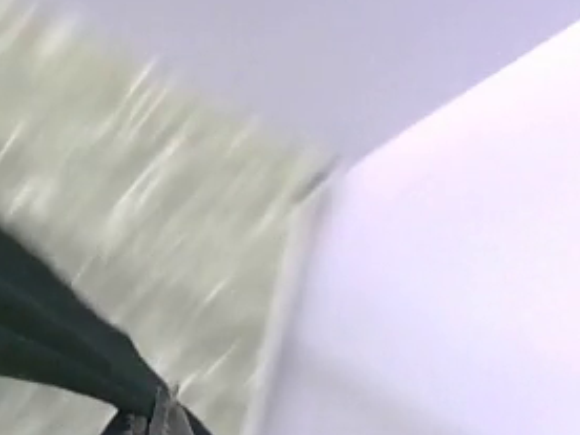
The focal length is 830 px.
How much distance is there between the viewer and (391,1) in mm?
572

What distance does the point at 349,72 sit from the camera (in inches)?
25.25

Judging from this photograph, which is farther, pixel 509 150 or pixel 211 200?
pixel 211 200

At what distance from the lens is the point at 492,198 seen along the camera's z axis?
534 mm

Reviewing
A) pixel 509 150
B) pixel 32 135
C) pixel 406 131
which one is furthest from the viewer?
pixel 406 131

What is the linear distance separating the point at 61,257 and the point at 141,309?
71mm

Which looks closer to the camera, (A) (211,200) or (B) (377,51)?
(B) (377,51)

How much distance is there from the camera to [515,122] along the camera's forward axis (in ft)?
1.803

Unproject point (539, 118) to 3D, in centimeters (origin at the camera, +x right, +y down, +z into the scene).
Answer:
(14.8, -5.8, 53.2)

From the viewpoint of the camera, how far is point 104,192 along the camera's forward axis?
62.5cm

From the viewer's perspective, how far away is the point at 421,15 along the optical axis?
57.8cm

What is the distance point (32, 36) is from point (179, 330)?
0.253 m

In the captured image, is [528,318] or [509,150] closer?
[528,318]

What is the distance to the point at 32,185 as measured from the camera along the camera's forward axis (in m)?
0.594

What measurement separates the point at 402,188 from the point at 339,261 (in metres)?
0.079

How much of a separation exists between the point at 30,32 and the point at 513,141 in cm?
36.2

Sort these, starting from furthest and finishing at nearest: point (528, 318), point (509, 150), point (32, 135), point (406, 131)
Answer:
point (406, 131) > point (32, 135) > point (509, 150) > point (528, 318)

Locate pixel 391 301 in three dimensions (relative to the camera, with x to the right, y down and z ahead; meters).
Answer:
(0.069, 0.059, 0.579)

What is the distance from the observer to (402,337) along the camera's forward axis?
0.546 metres

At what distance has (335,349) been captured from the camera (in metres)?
0.611

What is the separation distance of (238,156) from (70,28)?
6.67 inches

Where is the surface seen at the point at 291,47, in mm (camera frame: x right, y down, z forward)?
(-1, -123, 631)

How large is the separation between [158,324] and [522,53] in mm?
312
